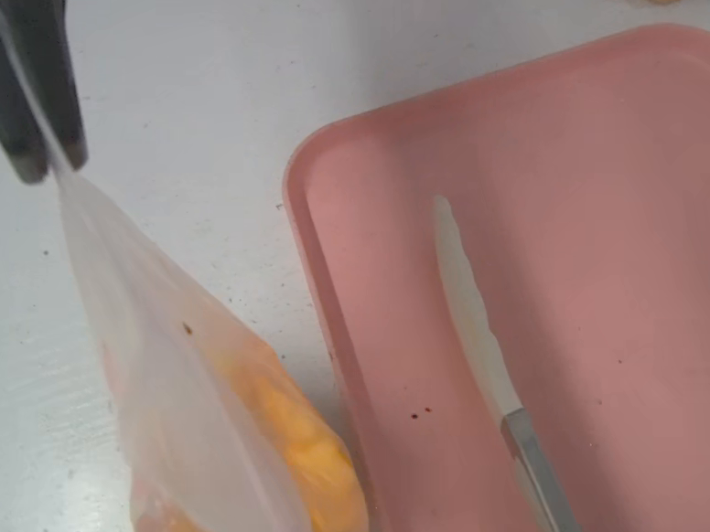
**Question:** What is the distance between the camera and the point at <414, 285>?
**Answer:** 28.3 centimeters.

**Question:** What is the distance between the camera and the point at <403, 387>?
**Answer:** 25.5 centimeters.

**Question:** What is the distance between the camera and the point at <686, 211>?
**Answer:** 29.9 centimeters.

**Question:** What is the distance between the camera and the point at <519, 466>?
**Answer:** 23.5 centimeters.

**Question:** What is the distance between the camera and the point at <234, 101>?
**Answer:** 36.0 centimeters.

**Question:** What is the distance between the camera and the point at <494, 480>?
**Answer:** 23.3 centimeters.

